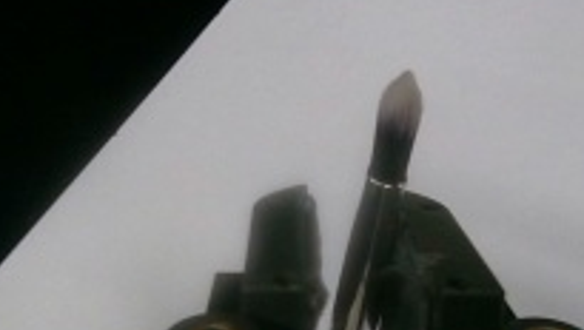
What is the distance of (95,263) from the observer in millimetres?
372

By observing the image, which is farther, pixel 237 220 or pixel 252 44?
pixel 252 44

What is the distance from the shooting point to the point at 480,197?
28.1 cm

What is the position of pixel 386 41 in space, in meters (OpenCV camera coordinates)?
(0.056, -0.073, 0.378)

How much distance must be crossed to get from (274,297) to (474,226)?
0.696 ft

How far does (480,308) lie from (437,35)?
0.308 metres

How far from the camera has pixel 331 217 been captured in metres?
0.311

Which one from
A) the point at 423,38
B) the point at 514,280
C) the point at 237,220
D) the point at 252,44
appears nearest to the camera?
the point at 514,280

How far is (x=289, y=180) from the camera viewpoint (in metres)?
0.341

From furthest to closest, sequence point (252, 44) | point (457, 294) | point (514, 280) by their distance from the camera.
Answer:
point (252, 44)
point (514, 280)
point (457, 294)

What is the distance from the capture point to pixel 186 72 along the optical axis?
1.495 feet

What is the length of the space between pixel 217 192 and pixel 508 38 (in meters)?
0.180

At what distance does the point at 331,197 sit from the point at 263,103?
100mm

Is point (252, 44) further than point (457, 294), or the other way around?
point (252, 44)

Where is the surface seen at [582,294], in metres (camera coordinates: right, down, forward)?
(0.111, 0.049, 0.234)

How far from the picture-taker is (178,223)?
0.361 meters

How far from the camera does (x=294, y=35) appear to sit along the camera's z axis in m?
0.423

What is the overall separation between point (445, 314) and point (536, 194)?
0.709 ft

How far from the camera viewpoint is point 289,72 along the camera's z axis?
40.1 cm

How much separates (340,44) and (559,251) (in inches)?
7.84

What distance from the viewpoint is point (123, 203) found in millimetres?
396

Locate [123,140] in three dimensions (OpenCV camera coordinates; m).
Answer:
(-0.119, -0.017, 0.440)
